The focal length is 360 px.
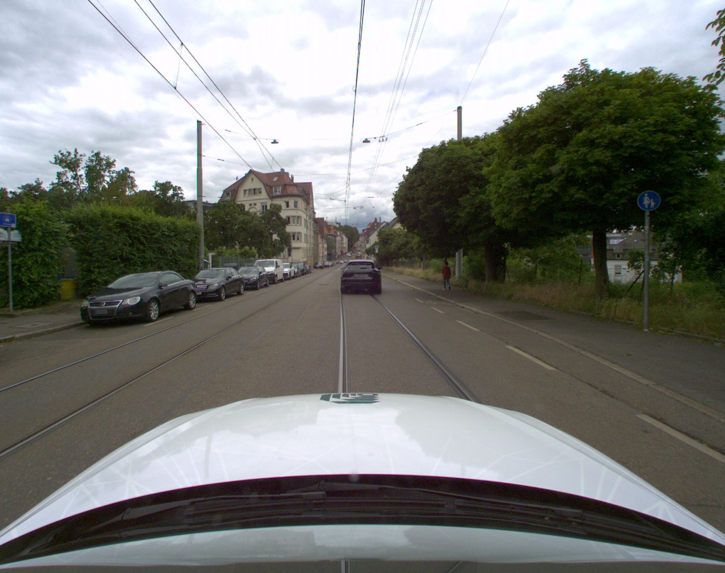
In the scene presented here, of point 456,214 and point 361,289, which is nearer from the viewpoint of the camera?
point 456,214

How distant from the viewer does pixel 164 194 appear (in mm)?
59444

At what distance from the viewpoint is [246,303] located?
13.5m

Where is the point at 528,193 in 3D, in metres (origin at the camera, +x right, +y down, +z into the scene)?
(4.05, -2.26, 8.76)

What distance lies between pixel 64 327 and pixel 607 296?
47.5 ft

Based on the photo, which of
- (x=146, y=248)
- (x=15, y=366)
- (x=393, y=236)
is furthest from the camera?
(x=393, y=236)

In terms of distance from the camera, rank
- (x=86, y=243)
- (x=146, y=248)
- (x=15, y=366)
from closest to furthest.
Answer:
(x=15, y=366) < (x=86, y=243) < (x=146, y=248)

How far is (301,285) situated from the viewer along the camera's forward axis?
76.8 ft

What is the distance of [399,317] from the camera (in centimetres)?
993

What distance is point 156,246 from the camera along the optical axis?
16.5m

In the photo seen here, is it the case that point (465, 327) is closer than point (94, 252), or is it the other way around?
point (465, 327)

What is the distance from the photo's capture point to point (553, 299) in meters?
12.2

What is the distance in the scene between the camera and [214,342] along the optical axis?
6859 millimetres

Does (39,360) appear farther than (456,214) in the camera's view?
No

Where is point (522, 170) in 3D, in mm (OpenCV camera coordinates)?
(3822, -2751, 8505)

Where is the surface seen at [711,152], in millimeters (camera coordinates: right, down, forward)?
(7201, -2760, 7530)

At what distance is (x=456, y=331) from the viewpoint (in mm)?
8163

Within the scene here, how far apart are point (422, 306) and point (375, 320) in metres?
3.65

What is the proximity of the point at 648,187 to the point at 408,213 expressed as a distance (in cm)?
1038

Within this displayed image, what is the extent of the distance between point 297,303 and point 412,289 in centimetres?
996

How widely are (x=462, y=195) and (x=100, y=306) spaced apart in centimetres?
1254

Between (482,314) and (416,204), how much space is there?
6.48 m

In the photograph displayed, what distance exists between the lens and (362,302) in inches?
533
